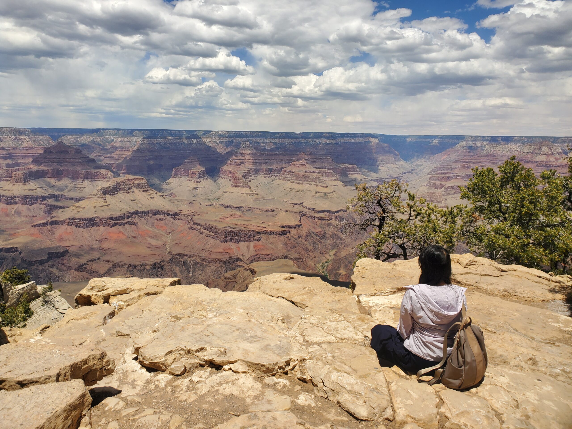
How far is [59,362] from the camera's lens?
5.26 metres

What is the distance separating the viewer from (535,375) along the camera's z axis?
5793 millimetres

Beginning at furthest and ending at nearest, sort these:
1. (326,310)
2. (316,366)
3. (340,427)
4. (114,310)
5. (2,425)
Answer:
(114,310) → (326,310) → (316,366) → (340,427) → (2,425)

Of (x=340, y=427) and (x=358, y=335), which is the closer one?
(x=340, y=427)

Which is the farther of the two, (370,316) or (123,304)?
(123,304)

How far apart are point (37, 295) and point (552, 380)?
2568 cm

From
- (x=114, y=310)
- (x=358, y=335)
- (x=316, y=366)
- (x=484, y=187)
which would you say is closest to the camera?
(x=316, y=366)

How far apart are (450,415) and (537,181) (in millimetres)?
21646

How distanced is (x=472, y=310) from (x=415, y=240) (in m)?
12.8

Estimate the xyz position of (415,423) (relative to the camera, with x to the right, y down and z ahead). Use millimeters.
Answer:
(1883, 3043, 4738)

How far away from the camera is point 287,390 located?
224 inches

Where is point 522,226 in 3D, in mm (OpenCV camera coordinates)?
(14779, 720, 20312)

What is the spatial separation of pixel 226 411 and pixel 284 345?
203cm

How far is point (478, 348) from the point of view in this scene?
514 centimetres

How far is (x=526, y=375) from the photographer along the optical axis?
5742 millimetres

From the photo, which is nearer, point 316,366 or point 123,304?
point 316,366

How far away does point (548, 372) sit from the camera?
19.6 ft

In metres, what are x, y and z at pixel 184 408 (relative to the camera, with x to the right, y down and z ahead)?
(-1.62, 3.08, 5.16)

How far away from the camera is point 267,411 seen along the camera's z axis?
479 cm

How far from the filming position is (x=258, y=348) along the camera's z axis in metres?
6.71

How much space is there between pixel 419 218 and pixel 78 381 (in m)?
22.6

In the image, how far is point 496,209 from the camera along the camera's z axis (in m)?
22.6

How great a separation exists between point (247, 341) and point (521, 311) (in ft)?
24.7
